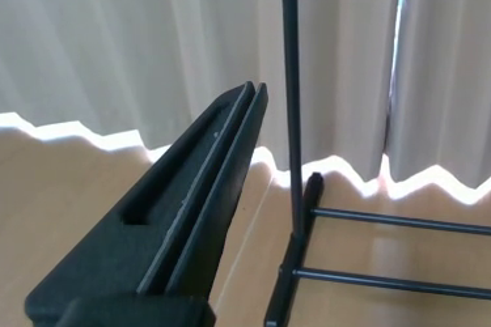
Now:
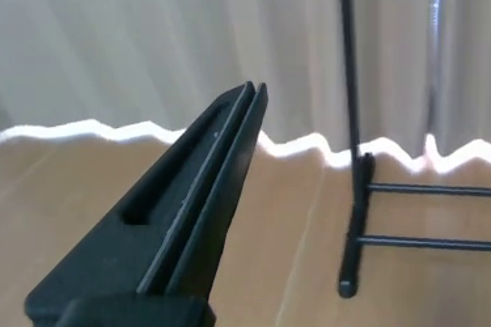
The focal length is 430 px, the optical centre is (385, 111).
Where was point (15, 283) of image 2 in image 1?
out of view
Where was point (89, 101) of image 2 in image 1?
[8, 94]
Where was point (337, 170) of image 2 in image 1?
[282, 190]
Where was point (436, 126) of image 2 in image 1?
[392, 147]
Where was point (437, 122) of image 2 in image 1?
[393, 143]
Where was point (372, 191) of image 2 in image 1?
[316, 216]
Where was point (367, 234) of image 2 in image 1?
[305, 267]
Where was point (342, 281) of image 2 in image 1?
[268, 321]
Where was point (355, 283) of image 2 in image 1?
[283, 323]
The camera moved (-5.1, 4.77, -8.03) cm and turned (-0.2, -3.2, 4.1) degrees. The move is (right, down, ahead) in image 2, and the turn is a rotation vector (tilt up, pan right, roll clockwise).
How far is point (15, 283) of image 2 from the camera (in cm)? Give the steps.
Same point in image 1: out of view, so can't triangulate
Depth by eye ≈ 88.1 cm
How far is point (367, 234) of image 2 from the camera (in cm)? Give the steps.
Same point in image 1: (305, 267)
Lens distortion: small
With the camera's turn undone = (305, 267) rotated by (0.2, 3.2, -4.1) degrees = (341, 268)
Parallax in y = 268 − 234 = 34 px
Pixels from centre = 268 − 111 = 157 px
Depth = (focal length × move down − pixels from centre × move ahead) ÷ parallax = (430 × 4.77 − 157 × (-8.03)) ÷ 34 = (2051.1 − (-1260.71)) ÷ 34 = 3311.81 ÷ 34 = 97.4 cm
